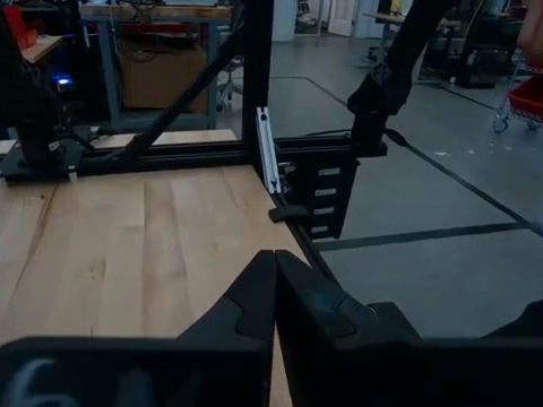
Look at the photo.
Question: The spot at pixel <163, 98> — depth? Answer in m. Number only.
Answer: 2.343

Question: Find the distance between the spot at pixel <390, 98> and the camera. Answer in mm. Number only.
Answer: 731

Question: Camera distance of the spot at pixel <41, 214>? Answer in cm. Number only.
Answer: 51.3

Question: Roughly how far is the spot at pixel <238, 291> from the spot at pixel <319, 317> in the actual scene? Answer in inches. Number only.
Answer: 0.7

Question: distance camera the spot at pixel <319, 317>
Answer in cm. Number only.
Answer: 6.8

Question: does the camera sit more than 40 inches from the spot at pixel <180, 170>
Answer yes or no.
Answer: no

